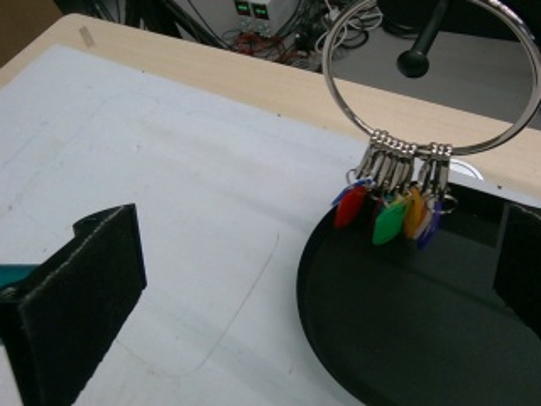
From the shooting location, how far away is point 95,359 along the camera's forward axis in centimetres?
7.3

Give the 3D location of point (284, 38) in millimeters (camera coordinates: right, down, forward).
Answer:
(60, -678, 1505)

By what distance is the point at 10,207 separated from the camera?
38.2 cm

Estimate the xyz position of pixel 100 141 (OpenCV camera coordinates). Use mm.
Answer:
(-185, -67, 402)

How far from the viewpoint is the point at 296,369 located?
242 mm

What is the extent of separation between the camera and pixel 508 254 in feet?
0.291

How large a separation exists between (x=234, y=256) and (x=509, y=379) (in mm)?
198

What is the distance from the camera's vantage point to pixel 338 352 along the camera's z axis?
0.239 m

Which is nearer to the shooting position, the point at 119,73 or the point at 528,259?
the point at 528,259

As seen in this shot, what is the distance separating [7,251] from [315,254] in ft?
0.964

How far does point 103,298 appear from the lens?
0.249ft

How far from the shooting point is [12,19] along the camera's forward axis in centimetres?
162.0

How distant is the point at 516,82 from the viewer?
3.687ft

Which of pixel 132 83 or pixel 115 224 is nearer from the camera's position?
pixel 115 224

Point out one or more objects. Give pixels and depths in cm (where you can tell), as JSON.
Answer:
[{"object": "tags", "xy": [387, 217], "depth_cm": 23.8}, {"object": "key ring", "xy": [433, 80]}, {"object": "plain black tray", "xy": [426, 356], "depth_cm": 22.8}]

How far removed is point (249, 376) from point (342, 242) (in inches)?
4.51

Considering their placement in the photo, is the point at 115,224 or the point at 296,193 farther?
the point at 296,193

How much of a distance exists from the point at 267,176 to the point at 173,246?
0.330 ft
